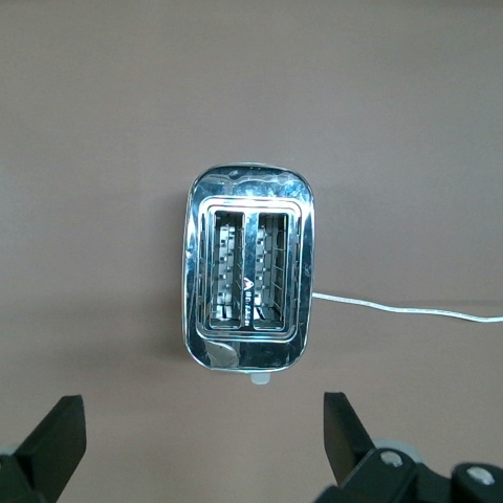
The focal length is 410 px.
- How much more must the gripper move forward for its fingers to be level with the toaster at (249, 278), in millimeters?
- Estimated 320 mm.
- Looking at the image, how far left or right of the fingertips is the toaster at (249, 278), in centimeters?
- For the toaster at (249, 278): 3.6 cm to the right.
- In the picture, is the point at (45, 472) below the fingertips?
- Yes.
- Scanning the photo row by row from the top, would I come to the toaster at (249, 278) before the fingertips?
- Yes.
